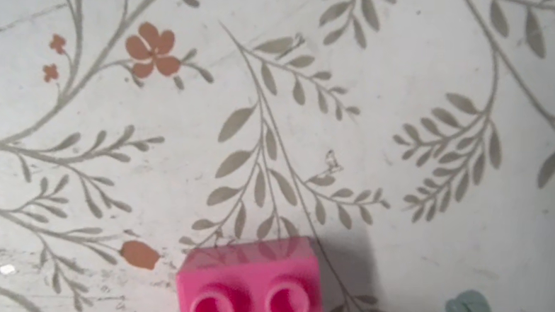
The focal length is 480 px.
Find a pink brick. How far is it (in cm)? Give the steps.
Pixel: (246, 287)
Endpoints: (179, 299), (319, 288)
Size in pixels = sqrt((319 - 179)^2 + (299 - 288)^2) = 140 px
Actual size: about 3.1 cm
Depth = focal length * actual size / size in pixels = 480 * 3.1 / 140 = 10.6 cm
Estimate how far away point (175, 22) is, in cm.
11.6
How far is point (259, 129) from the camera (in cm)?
12.0
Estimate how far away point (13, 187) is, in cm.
12.2
